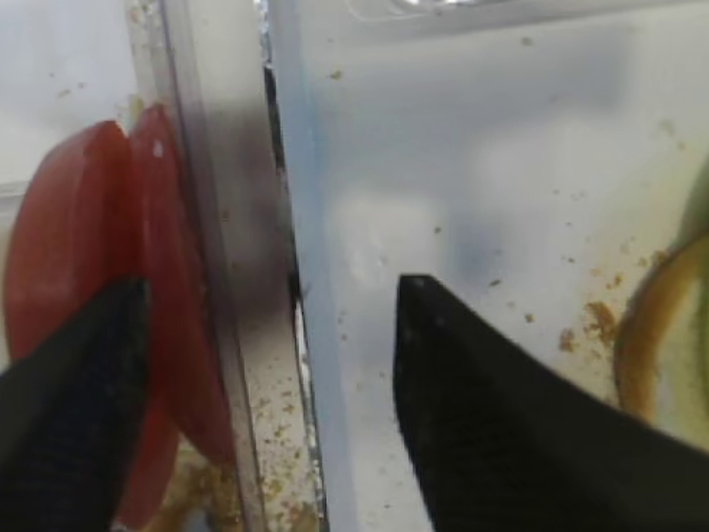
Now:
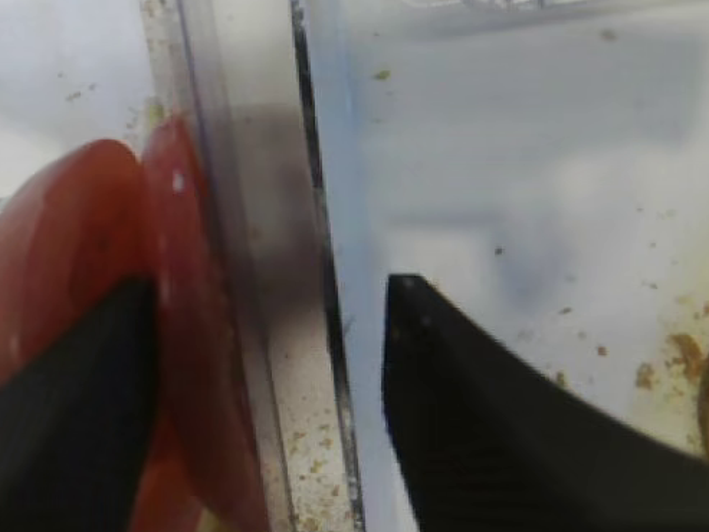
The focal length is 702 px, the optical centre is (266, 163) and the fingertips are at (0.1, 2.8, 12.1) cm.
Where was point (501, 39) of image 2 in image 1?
[434, 43]
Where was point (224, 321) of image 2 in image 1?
[199, 280]
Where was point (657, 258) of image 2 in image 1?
[573, 235]
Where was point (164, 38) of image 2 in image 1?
[146, 41]
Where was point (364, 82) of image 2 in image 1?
[321, 81]
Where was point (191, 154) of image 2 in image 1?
[172, 140]
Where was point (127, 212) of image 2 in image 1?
[123, 183]
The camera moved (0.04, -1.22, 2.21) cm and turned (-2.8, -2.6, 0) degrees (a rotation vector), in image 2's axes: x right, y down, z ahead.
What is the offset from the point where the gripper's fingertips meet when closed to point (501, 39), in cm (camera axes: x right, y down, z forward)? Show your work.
In image 1: (434, 43)
Lens distortion: small
With the camera's turn undone = (434, 43) rotated by (2.8, 2.6, 0) degrees = (470, 6)
Shift in y = 6 - 39 = -33 px
Pixels from centre = 6 - 163 = -157 px
Depth = (focal length · move down - pixels from centre · move ahead) / shift = (702 · (-1.22) - (-157) · 2.21) / (-33) = (-856.44 - (-346.97)) / (-33) = -509.47 / (-33) = 15.4 cm
Right of the camera = (x - centre x) · depth / focal length = (501 - 266) · 15.4 / 702 = 5.2 cm
Down from the camera = (y - centre y) · depth / focal length = (39 - 163) · 15.4 / 702 = -2.7 cm
Offset = (right, down, depth) - fingertips = (5.2, -2.7, 15.4) - (0.1, 2.8, 12.1) = (5.1, -5.5, 3.3) cm
Would the fingertips close on that exact spot? no
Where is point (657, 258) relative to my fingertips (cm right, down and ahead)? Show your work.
In image 1: (573, 235)
Lens distortion: small
With the camera's turn undone = (573, 235) rotated by (2.8, 2.6, 0) degrees = (610, 202)
Shift in y = 202 - 258 = -56 px
Pixels from centre = 202 - 163 = 39 px
Depth = (focal length · move down - pixels from centre · move ahead) / shift = (702 · (-1.22) - 39 · 2.21) / (-56) = (-856.44 - 86.19) / (-56) = -942.63 / (-56) = 16.8 cm
Right of the camera = (x - centre x) · depth / focal length = (657 - 266) · 16.8 / 702 = 9.4 cm
Down from the camera = (y - centre y) · depth / focal length = (258 - 163) · 16.8 / 702 = 2.3 cm
Offset = (right, down, depth) - fingertips = (9.4, 2.3, 16.8) - (0.1, 2.8, 12.1) = (9.3, -0.5, 4.7) cm
Would the fingertips close on that exact spot? no
